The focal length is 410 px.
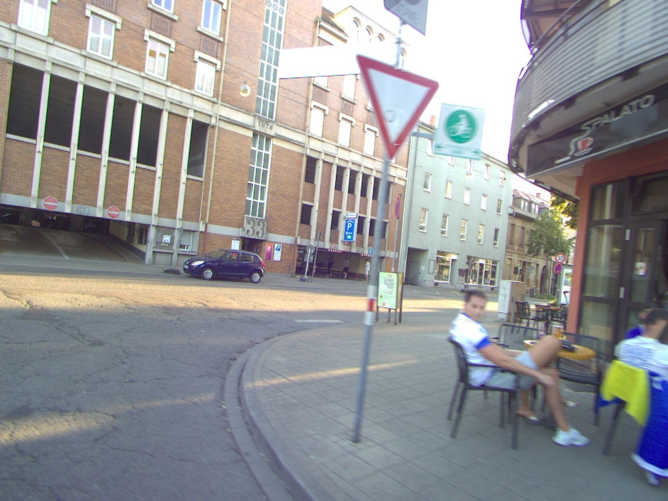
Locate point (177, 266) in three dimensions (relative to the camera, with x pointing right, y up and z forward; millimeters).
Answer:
(-8644, -850, 22356)

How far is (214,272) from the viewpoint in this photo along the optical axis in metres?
19.3

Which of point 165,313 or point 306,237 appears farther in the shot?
point 306,237

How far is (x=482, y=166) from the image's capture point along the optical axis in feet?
11.4

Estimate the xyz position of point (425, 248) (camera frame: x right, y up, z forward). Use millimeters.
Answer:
(8028, 189, 36663)

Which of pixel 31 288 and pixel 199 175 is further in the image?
pixel 199 175

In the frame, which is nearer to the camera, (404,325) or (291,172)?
(404,325)

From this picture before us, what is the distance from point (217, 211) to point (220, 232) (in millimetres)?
1162

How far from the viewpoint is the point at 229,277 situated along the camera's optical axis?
1982 centimetres

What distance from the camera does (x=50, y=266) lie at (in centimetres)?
1632

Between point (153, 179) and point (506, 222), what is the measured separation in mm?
37957

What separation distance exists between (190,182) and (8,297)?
51.9 ft

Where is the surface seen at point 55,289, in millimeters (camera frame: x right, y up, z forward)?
(-6574, -899, 9477)

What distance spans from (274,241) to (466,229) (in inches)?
886

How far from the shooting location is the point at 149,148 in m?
31.3

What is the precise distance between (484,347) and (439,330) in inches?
264

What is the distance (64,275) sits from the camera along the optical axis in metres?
13.0

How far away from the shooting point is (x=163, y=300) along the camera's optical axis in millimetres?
9900

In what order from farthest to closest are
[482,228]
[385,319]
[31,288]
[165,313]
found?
1. [482,228]
2. [385,319]
3. [31,288]
4. [165,313]

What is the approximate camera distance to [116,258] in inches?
867

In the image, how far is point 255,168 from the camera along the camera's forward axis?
2534cm

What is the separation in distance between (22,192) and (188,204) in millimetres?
7468

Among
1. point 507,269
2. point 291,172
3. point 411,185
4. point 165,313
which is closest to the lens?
point 165,313
